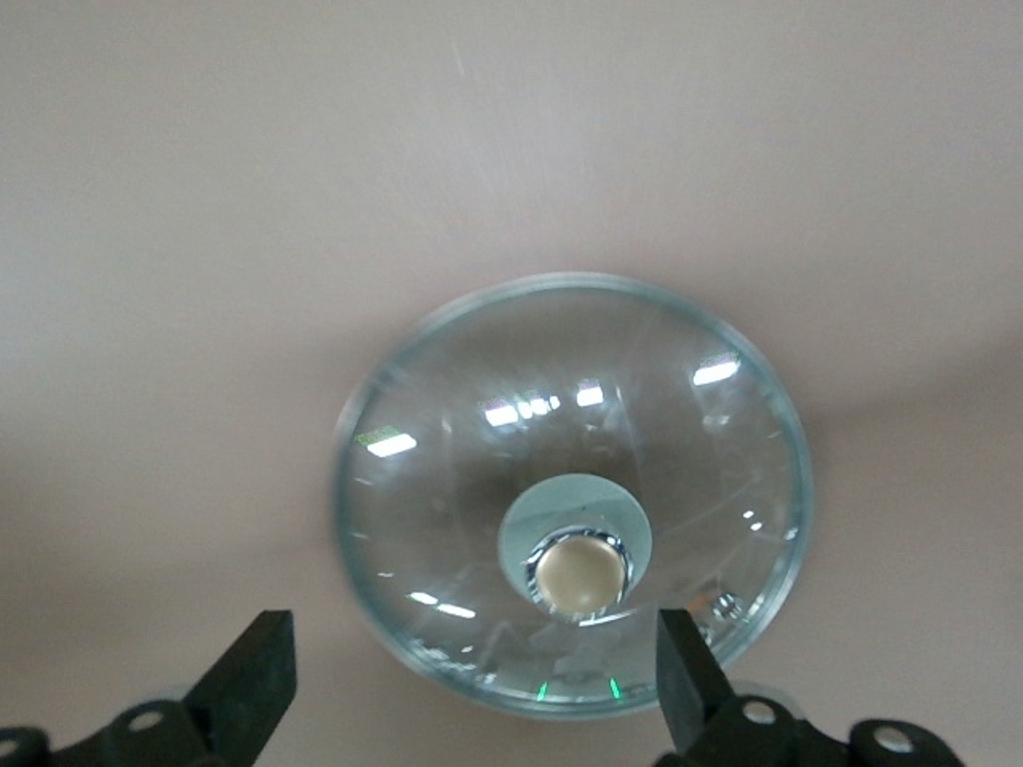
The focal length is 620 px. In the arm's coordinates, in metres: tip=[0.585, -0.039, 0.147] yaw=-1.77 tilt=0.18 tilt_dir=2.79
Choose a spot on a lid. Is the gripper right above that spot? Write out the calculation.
Lid: pixel (480, 480)
Where the gripper would land: (503, 437)
Offset right in the picture ≈ -0.012 m
Offset up in the picture ≈ -0.023 m
Picture right, in the arm's axes = (cos(yaw), sin(yaw)) = (cos(-1.77), sin(-1.77)) = (-0.198, -0.980)
Picture up, in the arm's axes = (-sin(yaw), cos(yaw)) = (0.980, -0.198)
Move = offset right · picture right + offset up · picture up = -0.012 · (-0.198, -0.980) + (-0.023) · (0.980, -0.198) = (-0.020, 0.016) m
Target = tip + move = (0.585, -0.039) + (-0.020, 0.016) = (0.565, -0.023) m
Distance to move = √((-0.020)² + 0.016²) = 0.026 m
Lined up (within 0.02 m)? 0.026 ≥ 0.02, so no
